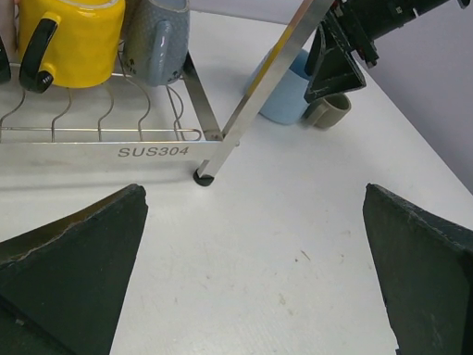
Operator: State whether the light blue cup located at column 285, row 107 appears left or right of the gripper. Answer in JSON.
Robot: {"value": "right"}
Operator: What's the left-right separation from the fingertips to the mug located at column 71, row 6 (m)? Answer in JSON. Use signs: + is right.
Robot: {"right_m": -0.154}
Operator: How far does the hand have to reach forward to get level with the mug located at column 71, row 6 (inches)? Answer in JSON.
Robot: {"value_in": 7.6}
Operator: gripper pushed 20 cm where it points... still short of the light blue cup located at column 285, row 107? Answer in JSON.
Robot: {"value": true}
